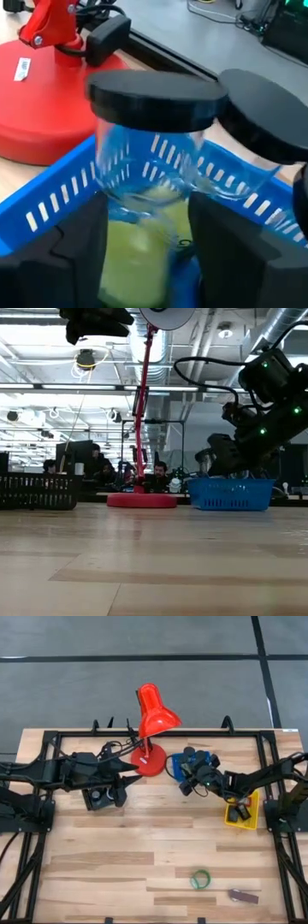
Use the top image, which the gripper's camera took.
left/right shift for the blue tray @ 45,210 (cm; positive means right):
-5
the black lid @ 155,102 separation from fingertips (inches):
2
